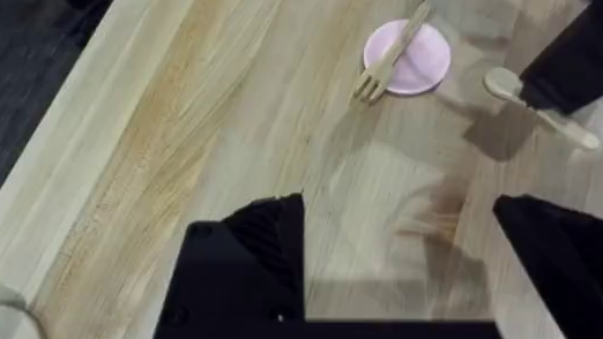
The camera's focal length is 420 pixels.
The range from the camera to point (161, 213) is 0.379 metres.
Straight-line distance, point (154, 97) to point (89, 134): 0.072 metres.
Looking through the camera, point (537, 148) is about 0.363 metres away.
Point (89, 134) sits 0.412 metres from the camera.
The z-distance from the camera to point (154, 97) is 0.419 metres.
